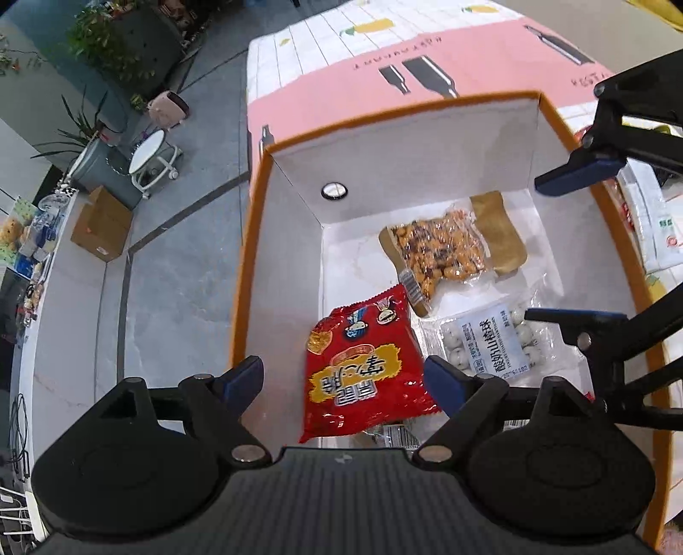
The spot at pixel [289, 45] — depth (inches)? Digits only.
23.0

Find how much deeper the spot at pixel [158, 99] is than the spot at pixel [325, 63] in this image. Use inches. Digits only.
36.4

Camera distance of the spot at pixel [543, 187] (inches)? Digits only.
5.1

